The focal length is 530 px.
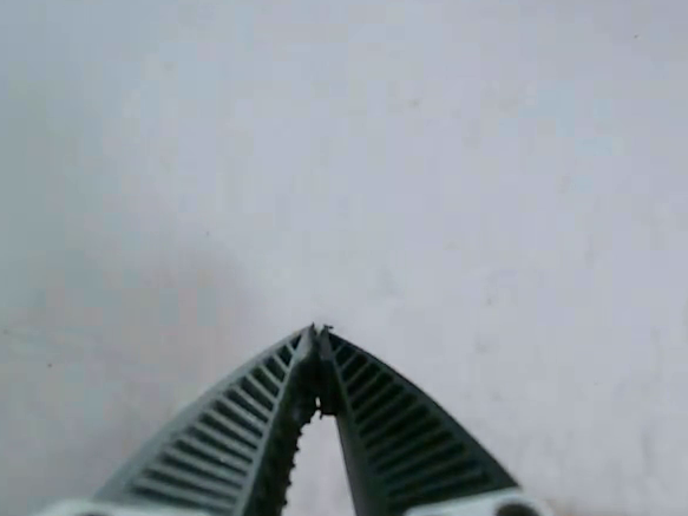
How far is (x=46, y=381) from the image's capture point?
16.8 cm

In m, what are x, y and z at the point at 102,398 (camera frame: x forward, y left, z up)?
(0.168, 0.075, -0.044)

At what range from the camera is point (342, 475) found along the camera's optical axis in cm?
16.5

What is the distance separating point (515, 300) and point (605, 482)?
0.210 feet

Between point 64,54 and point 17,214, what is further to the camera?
point 64,54

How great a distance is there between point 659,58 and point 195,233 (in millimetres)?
210

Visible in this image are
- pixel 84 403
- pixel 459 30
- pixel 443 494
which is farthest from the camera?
pixel 459 30

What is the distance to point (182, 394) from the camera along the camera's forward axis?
0.170 meters

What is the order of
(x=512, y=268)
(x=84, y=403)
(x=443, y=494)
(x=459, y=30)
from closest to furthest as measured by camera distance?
1. (x=443, y=494)
2. (x=84, y=403)
3. (x=512, y=268)
4. (x=459, y=30)

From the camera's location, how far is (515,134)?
0.698 ft

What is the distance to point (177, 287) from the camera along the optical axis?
18.1 cm

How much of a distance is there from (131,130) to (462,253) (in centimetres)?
13.0

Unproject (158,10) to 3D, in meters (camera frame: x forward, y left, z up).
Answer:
(0.217, 0.076, 0.101)

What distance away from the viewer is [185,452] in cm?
8.8

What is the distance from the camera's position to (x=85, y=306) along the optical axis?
17.7 centimetres

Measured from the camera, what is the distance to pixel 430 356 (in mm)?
181

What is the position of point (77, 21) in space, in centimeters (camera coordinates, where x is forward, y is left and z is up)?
(21.2, 10.6, 9.4)

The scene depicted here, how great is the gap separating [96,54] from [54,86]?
0.066 ft

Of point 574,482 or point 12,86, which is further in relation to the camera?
point 12,86

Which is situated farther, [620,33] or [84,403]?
[620,33]

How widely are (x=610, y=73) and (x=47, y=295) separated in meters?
0.235

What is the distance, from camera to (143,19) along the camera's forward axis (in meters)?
0.215

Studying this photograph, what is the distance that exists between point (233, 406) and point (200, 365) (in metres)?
0.081
